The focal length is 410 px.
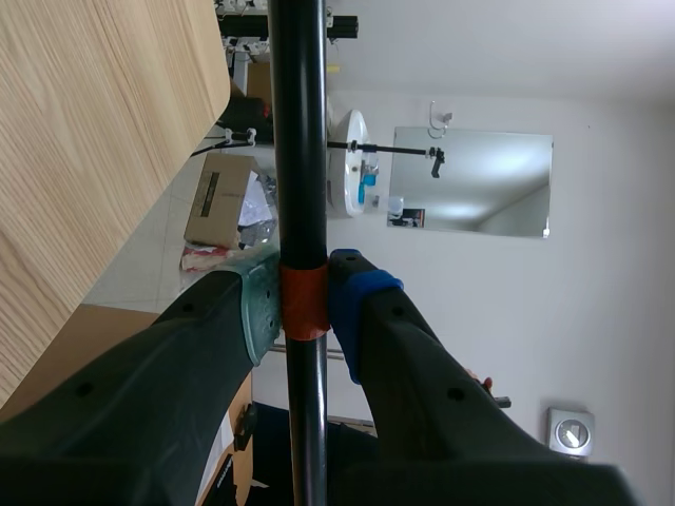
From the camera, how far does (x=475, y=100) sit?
8.105 feet

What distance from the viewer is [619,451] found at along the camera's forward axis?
2306 mm

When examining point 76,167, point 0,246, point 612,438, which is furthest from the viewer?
point 612,438

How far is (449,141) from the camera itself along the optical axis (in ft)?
8.197

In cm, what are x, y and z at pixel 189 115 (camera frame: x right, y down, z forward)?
(-18.7, -16.4, 49.7)

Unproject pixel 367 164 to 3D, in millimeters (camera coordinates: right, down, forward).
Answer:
(139, -507, 2451)

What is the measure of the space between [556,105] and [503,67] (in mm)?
503

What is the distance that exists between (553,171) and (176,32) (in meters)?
2.422

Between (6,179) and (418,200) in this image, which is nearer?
(6,179)

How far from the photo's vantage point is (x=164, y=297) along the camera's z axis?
72.32 inches

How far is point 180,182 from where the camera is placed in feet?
6.227

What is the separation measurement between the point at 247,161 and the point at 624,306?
2230mm

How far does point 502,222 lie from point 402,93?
39.42 inches

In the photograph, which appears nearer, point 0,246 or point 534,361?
point 0,246

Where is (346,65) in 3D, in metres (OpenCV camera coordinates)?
(0.014, -1.048, 2.331)

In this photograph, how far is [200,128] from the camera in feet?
1.729

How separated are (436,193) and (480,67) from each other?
73.0cm

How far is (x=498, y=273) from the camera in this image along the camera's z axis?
8.024ft

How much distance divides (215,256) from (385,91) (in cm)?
145.3

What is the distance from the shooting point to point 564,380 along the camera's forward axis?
236.1 cm

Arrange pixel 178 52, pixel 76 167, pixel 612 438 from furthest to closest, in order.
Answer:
1. pixel 612 438
2. pixel 178 52
3. pixel 76 167

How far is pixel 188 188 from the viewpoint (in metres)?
1.970

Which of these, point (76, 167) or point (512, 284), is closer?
point (76, 167)
